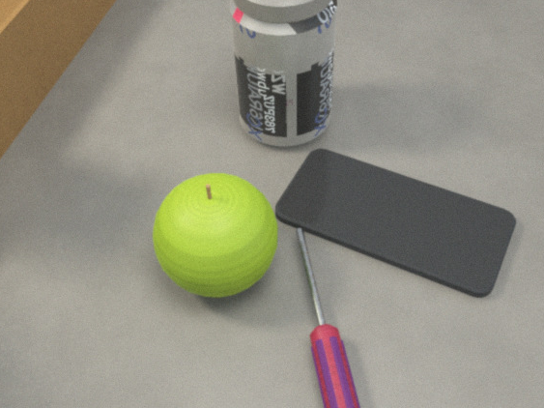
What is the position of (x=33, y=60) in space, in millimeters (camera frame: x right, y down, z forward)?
(-184, -111, 486)

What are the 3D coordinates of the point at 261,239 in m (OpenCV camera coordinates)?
(-0.006, 0.019, 0.351)

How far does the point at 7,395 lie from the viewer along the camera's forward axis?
35.1cm

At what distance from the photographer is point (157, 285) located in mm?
394

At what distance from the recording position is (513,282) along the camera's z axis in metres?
0.39

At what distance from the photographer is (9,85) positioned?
46.2cm

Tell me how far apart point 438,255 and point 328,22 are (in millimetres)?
158

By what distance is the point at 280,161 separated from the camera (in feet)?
1.50

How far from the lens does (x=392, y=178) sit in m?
0.43

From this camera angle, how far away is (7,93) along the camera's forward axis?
18.18 inches

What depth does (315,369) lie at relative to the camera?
1.168 ft

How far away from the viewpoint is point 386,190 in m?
0.43

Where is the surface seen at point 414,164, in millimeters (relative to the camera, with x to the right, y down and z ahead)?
(100, -28, 452)

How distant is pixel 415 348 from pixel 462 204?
0.11 m
